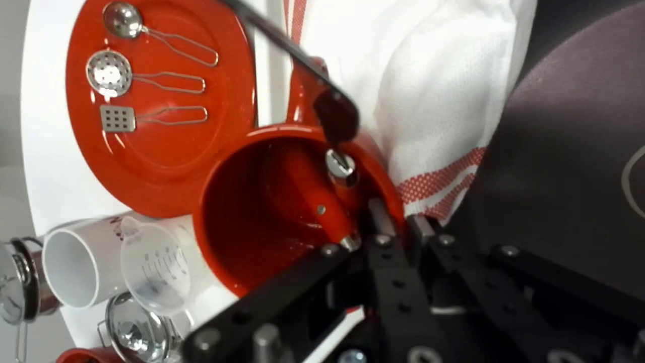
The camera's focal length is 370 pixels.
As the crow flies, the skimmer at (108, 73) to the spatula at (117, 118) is 5 cm.
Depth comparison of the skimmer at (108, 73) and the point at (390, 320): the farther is the skimmer at (108, 73).
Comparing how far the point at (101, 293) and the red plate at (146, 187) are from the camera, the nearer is the point at (101, 293).
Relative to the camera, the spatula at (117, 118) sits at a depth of 40 cm.
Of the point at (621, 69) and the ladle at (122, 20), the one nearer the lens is the point at (621, 69).
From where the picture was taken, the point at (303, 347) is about 10 cm away.
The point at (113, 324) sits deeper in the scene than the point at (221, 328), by 33 cm.
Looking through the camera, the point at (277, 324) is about 9 cm away.
